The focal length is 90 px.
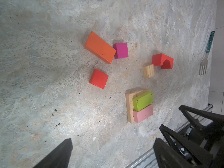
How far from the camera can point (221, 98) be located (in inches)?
21.35

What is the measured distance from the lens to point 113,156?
0.792 feet

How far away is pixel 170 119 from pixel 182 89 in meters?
0.129

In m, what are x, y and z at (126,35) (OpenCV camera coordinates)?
(0.035, -0.109, 0.234)

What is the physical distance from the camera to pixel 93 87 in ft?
0.663

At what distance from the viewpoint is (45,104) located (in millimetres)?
163

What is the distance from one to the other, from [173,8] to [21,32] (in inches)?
15.91

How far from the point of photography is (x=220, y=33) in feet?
1.594

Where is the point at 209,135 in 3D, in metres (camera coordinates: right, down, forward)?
(0.213, 0.105, 0.195)

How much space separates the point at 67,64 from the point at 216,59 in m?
0.741

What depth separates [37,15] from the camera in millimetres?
153

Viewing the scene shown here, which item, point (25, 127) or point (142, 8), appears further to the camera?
point (142, 8)

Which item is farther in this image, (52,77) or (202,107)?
(202,107)

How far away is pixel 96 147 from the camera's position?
8.51 inches

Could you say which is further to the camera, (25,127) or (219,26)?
(219,26)

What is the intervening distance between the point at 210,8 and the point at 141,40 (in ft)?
1.513

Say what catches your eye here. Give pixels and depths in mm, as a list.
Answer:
- table (27, 87): 150 mm

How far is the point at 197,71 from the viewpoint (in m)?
0.446
